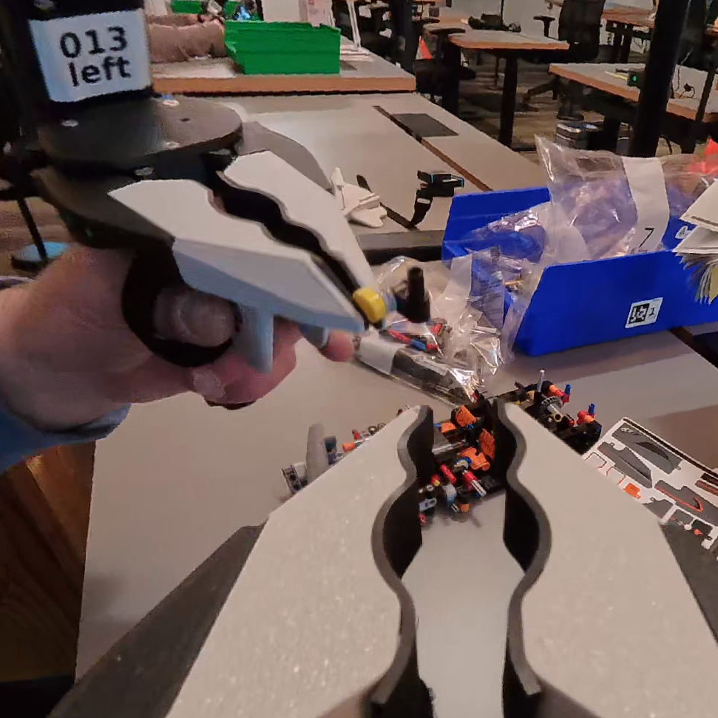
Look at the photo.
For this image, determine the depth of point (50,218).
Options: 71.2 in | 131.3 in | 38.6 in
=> 131.3 in
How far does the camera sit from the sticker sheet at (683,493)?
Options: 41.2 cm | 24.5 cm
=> 41.2 cm
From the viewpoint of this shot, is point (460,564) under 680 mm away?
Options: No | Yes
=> Yes
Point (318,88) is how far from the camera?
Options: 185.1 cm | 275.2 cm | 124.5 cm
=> 185.1 cm
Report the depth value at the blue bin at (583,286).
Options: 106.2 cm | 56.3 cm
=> 56.3 cm
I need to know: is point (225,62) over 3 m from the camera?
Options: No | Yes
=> No
